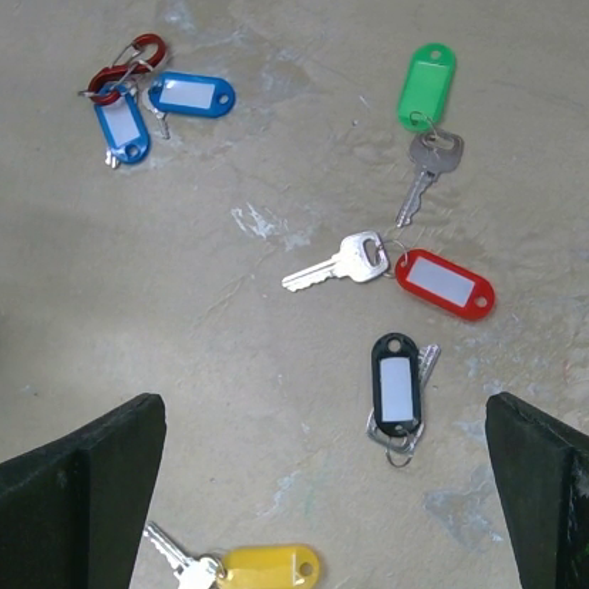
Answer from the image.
Viewing this photo upside down, on which side of the red clip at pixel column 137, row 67 does the red-tagged key at pixel column 427, row 275 appear: right or left? Answer: Left
If the arm must grab whichever item is horizontally nearer the right edge of the image, which does it take, the red-tagged key at pixel column 427, row 275 or the red clip? Answer: The red-tagged key
To set a cup down right next to the green-tagged key at pixel column 430, row 71, which side of the image should it go on, left or right? Answer: Right
Suppose a robot drags the green-tagged key at pixel column 430, row 71 a little to the left. Relative to the image, is that away from the centre or toward the centre? Answer: Toward the centre
